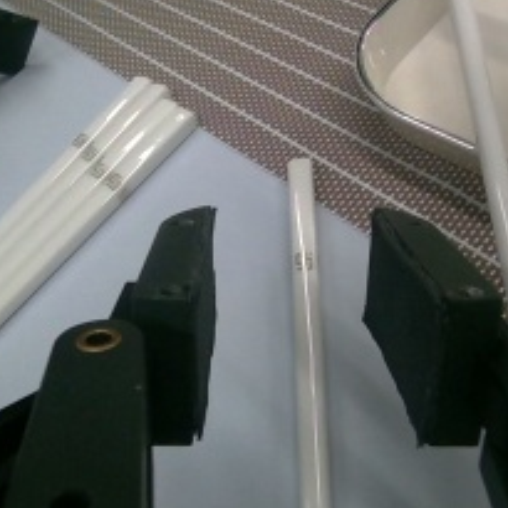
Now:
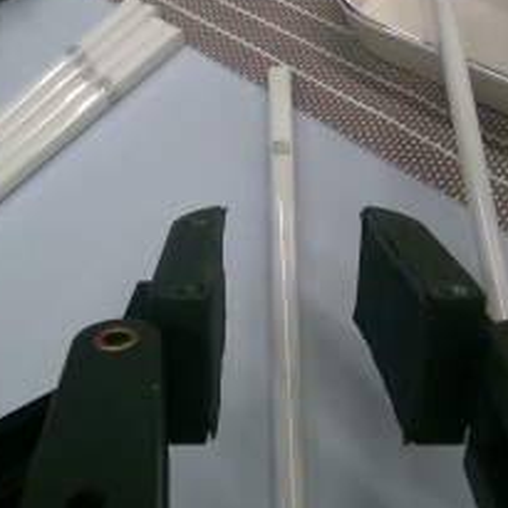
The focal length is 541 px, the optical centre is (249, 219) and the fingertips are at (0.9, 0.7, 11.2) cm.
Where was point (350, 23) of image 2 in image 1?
[375, 99]
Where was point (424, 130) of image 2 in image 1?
[463, 231]
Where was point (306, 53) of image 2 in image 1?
[328, 136]
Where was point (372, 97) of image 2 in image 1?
[403, 191]
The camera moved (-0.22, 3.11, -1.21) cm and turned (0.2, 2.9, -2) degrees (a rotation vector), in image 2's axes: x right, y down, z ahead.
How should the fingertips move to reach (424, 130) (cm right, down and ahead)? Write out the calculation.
Same point in image 1: (463, 231)
Lens distortion: small
With the camera's turn undone = (463, 231) rotated by (-0.2, -2.9, 2) degrees = (431, 240)
Disparity in y = 240 − 130 = 110 px
Pixels from centre = 240 − 219 = 21 px
Depth = (focal length × move down − pixels from centre × move ahead) ÷ disparity = (541 × 3.11 − 21 × (-1.21)) ÷ 110 = (1682.51 − (-25.41)) ÷ 110 = 1707.92 ÷ 110 = 15.5 cm
Right of the camera = (x − centre x) × depth ÷ focal length = (424 − 249) × 15.5 ÷ 541 = 5.0 cm
Down from the camera = (y − centre y) × depth ÷ focal length = (130 − 219) × 15.5 ÷ 541 = -2.5 cm
From the fingertips = (right, down, depth) − fingertips = (5.0, -2.5, 15.5) − (0.9, 0.7, 11.2) = (4.1, -3.2, 4.3) cm
Would the fingertips close on that exact spot? no
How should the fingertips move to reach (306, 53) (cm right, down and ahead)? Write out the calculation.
Same point in image 1: (328, 136)
Lens distortion: small
With the camera's turn undone = (328, 136) rotated by (-0.2, -2.9, 2) degrees = (303, 141)
Disparity in y = 141 − 53 = 88 px
Pixels from centre = 141 − 219 = -78 px
Depth = (focal length × move down − pixels from centre × move ahead) ÷ disparity = (541 × 3.11 − (-78) × (-1.21)) ÷ 88 = (1682.51 − 94.38) ÷ 88 = 1588.13 ÷ 88 = 18.0 cm
Right of the camera = (x − centre x) × depth ÷ focal length = (306 − 249) × 18.0 ÷ 541 = 1.9 cm
Down from the camera = (y − centre y) × depth ÷ focal length = (53 − 219) × 18.0 ÷ 541 = -5.5 cm
From the fingertips = (right, down, depth) − fingertips = (1.9, -5.5, 18.0) − (0.9, 0.7, 11.2) = (1.0, -6.2, 6.8) cm
Would the fingertips close on that exact spot? no
